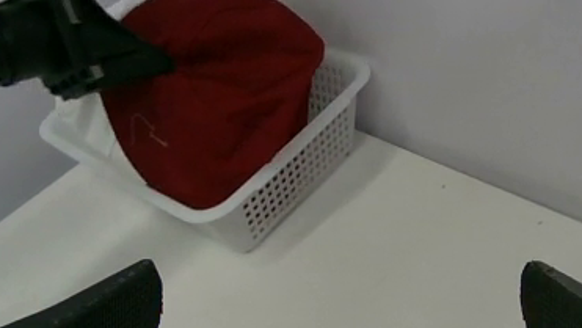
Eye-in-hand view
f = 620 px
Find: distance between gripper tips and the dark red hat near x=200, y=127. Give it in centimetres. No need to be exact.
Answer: 44 centimetres away.
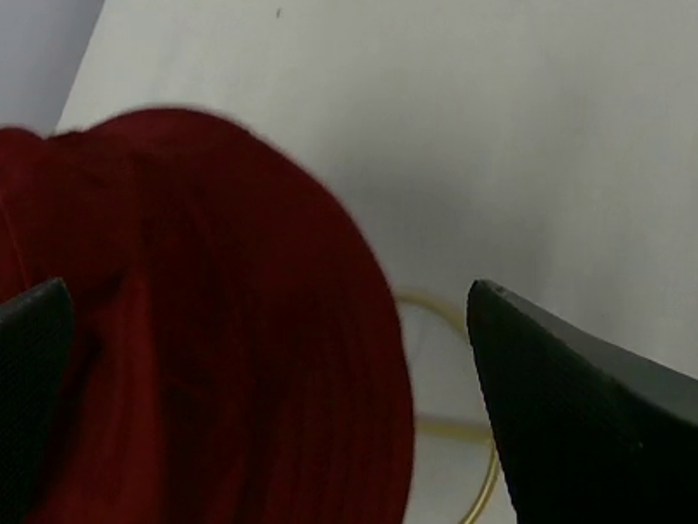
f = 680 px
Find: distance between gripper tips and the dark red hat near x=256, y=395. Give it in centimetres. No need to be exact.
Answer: 7 centimetres away.
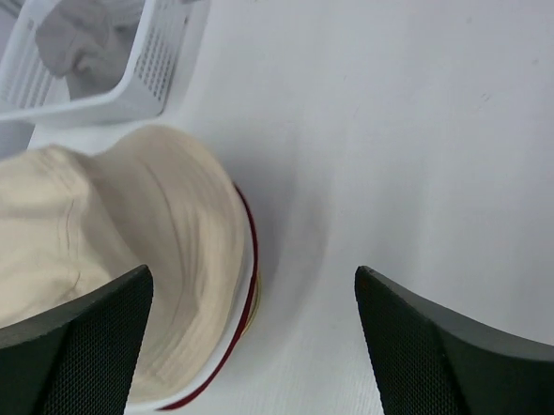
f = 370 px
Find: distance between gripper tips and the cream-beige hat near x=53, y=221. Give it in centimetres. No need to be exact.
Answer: 13 centimetres away.
